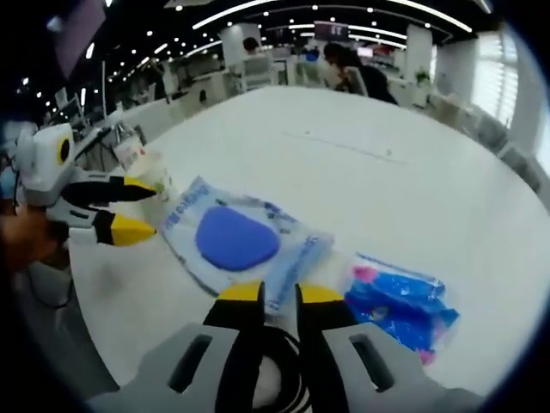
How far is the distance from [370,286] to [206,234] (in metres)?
0.186

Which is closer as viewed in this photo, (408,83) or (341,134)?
(341,134)

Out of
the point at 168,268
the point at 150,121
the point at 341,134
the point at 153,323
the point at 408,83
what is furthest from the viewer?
the point at 408,83

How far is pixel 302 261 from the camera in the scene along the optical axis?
171mm

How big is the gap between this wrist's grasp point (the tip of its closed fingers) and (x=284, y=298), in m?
0.033

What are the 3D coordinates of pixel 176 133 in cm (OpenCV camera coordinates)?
(-34.3, -23.3, 51.4)

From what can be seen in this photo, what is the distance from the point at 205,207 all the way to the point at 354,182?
228 millimetres

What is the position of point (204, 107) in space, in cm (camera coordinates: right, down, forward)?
(-174.7, -224.4, 360.1)

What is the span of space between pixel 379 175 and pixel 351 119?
0.288 meters

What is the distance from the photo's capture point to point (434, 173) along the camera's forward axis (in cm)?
28.1

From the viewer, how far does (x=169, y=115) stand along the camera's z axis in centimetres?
163.6

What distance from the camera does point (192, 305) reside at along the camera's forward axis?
0.157 m

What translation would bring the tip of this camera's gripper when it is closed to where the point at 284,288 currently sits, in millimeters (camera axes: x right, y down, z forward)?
(-6, 22, 26)

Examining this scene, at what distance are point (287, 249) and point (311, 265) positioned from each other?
37 millimetres

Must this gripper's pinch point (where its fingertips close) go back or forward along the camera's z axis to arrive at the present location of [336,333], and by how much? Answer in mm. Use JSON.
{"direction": "back", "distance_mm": 68}

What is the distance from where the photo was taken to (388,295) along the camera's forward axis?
116 mm

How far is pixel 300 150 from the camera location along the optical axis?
0.352 m

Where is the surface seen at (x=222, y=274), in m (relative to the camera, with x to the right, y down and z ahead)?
(-0.059, 0.075, 0.174)

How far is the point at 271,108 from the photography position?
573 millimetres

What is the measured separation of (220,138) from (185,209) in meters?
0.261

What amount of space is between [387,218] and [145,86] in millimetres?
5722

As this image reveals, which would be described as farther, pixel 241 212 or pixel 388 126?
pixel 388 126

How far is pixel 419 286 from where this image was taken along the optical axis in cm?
13.3

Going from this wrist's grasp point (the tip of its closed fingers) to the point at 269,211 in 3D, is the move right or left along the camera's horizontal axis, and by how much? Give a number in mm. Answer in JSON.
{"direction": "left", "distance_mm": 23}

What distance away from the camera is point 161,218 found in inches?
9.83

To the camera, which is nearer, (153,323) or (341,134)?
(153,323)

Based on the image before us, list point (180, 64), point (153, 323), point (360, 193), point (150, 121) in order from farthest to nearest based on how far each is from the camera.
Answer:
point (180, 64) → point (150, 121) → point (360, 193) → point (153, 323)
